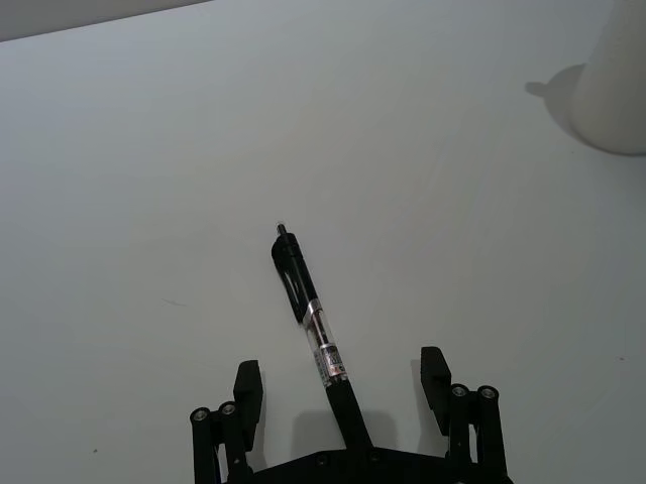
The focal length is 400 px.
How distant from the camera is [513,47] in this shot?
0.310 meters

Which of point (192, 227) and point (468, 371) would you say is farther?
point (192, 227)

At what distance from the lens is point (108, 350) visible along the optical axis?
196mm

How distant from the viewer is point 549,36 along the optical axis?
1.044 ft

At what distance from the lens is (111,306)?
206 millimetres

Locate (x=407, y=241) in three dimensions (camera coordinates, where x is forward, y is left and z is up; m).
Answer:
(0.224, -0.046, -0.003)

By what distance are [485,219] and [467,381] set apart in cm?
9.3

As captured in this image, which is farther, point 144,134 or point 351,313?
point 144,134

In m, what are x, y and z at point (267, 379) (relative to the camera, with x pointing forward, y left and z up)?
(0.189, 0.027, -0.068)

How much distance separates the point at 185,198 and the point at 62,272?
0.077m

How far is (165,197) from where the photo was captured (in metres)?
0.240

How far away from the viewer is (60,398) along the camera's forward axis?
7.30 inches

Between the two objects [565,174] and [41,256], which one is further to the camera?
[565,174]

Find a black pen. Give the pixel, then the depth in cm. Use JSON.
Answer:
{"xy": [308, 314], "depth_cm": 19.8}

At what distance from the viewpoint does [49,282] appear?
0.212 m

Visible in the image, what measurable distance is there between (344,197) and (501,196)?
94 millimetres

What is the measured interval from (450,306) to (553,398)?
0.200 feet

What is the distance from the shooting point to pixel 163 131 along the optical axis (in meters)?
0.267
